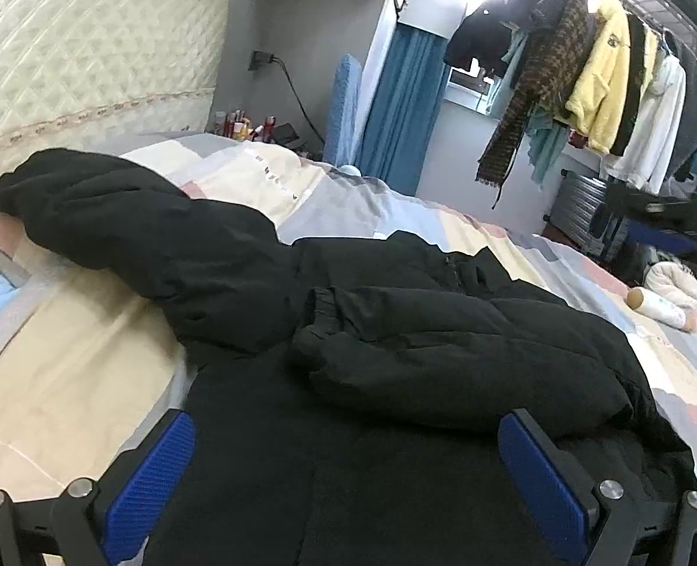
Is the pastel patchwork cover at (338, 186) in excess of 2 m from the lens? No.
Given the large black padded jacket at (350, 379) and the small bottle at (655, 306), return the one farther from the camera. The small bottle.
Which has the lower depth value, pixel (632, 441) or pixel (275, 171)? Pixel (632, 441).
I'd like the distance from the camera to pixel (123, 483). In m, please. 0.063 m.
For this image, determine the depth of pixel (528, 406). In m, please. 0.257 m.
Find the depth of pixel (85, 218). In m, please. 0.269 m.
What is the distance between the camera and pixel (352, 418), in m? 0.260 m.
